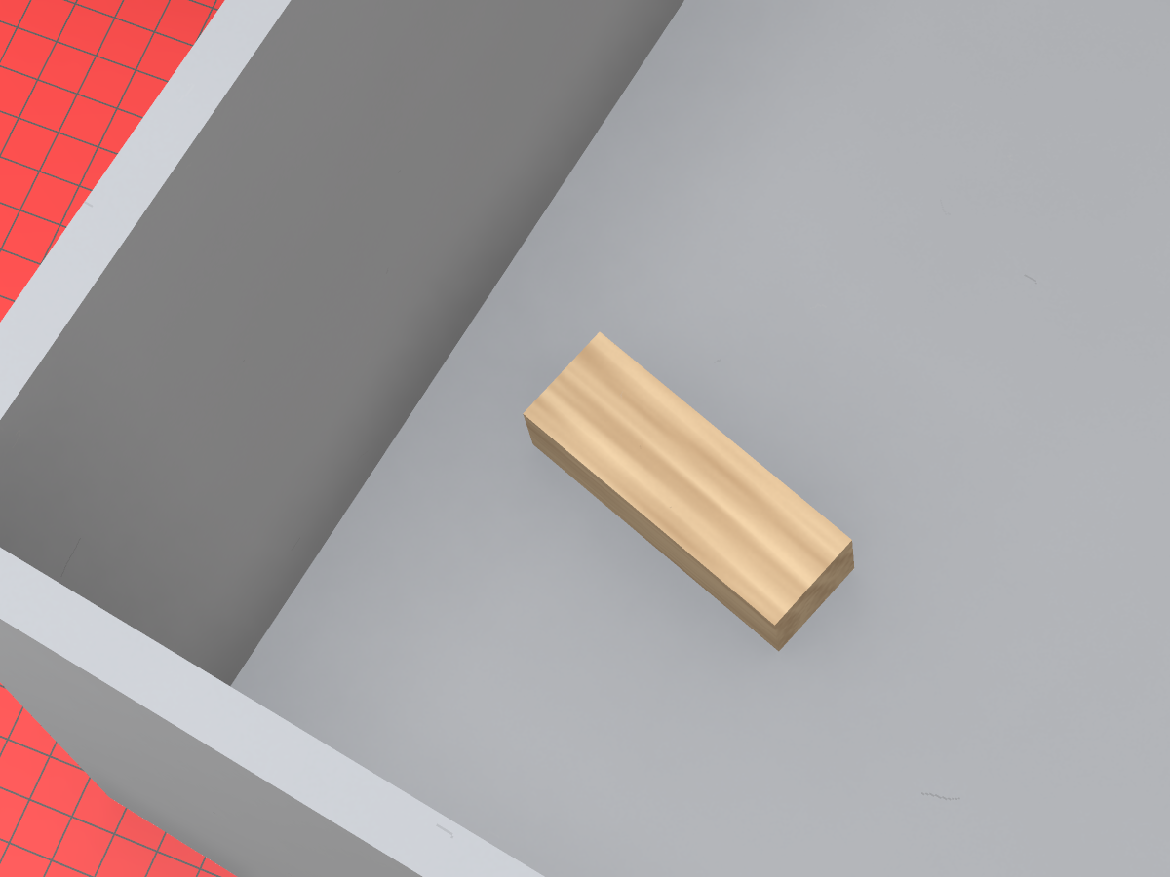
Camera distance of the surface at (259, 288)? about 23.4in
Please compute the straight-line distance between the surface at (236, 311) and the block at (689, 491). about 4.5in
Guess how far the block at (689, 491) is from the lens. about 26.4in
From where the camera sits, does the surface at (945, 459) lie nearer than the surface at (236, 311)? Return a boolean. false
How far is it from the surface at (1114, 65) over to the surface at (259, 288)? about 7.8in
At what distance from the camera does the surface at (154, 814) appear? about 26.0in
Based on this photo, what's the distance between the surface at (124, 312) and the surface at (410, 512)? about 6.0in
